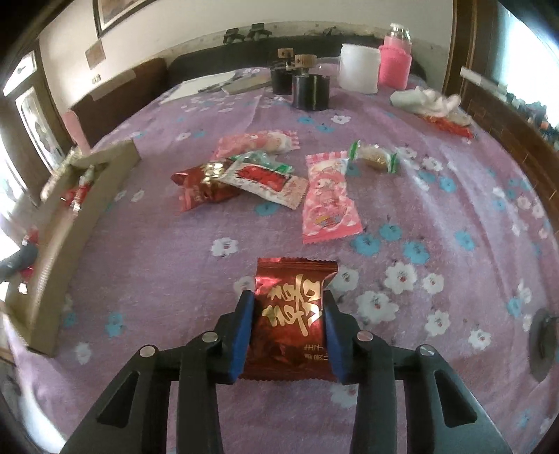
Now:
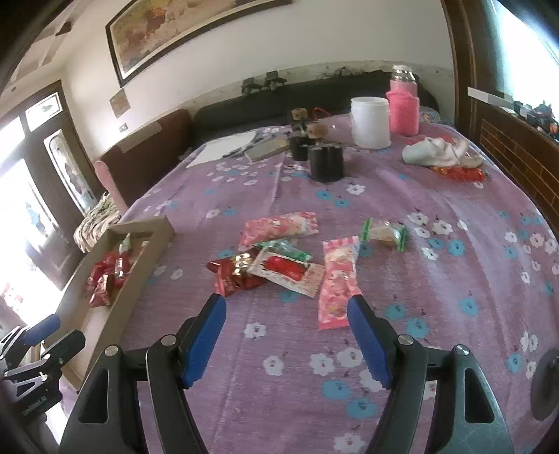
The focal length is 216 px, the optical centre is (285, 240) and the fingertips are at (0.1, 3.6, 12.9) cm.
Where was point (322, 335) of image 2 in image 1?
[307, 250]
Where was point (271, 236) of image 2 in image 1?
[247, 150]
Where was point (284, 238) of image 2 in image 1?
[262, 151]
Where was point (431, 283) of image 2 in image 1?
[426, 209]
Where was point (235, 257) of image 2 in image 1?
[205, 165]
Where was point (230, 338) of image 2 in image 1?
[193, 257]
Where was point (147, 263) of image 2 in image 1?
[107, 189]
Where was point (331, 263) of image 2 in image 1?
[317, 173]
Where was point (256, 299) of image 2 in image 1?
[227, 213]
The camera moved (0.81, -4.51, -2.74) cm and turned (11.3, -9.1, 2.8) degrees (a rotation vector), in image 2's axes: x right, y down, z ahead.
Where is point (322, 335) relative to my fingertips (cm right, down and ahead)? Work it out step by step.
Same point in image 1: (307, 250)
Lens distortion: too large to triangulate
Depth by eye: about 16.8 cm
Right of the camera: about 3.1 cm
Down from the camera: about 8.0 cm
Offset = (right, down, depth) - fingertips = (3.1, 8.0, 16.8) - (0.1, 3.6, 12.9) = (3.0, 4.4, 3.9) cm
Would closing now pinch that exact spot? no
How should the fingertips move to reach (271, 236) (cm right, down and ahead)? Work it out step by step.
Same point in image 1: (247, 150)
Lens distortion: too large to triangulate
Depth by eye: about 25.1 cm
Right of the camera = (x - centre x) * depth / focal length = (271 - 285) * 25.1 / 216 = -1.6 cm
Down from the camera = (y - centre y) * depth / focal length = (236 - 240) * 25.1 / 216 = -0.5 cm
Offset = (right, down, depth) - fingertips = (-1.6, -0.5, 25.1) - (0.1, 3.6, 12.9) = (-1.7, -4.1, 12.2) cm
Would closing now pinch that exact spot? no
